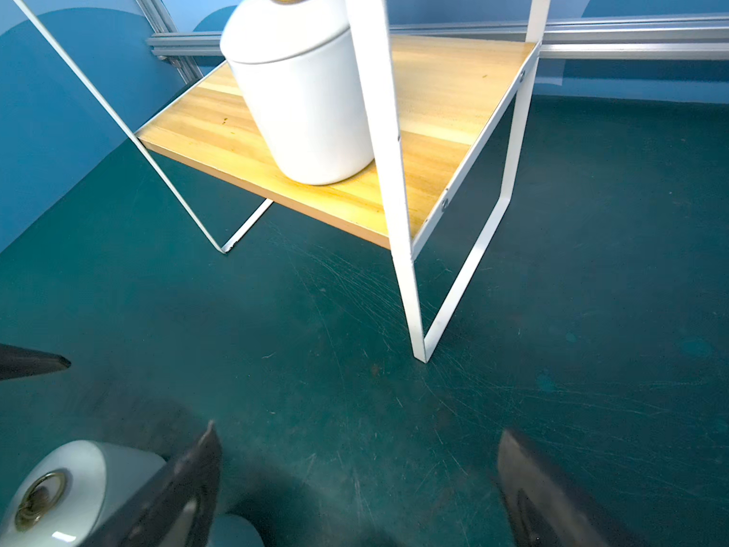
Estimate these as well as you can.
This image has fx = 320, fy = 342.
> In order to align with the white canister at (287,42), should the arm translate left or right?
left
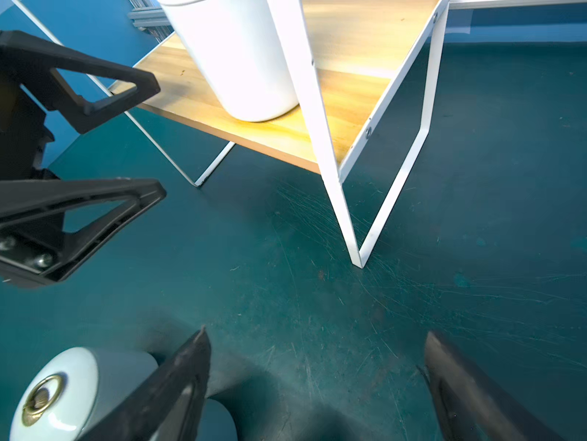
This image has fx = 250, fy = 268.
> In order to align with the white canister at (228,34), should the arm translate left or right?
left
